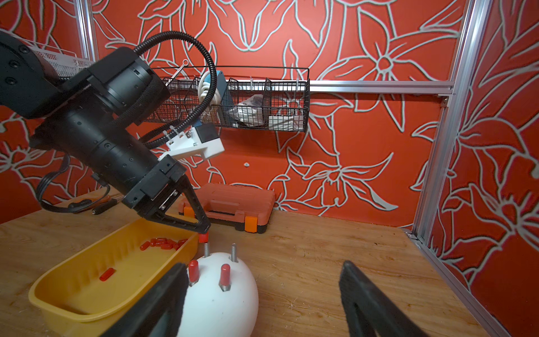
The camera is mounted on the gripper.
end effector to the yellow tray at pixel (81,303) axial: 12.0 centimetres
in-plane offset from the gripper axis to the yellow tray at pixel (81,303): Left 30.6 centimetres, down 24.8 centimetres
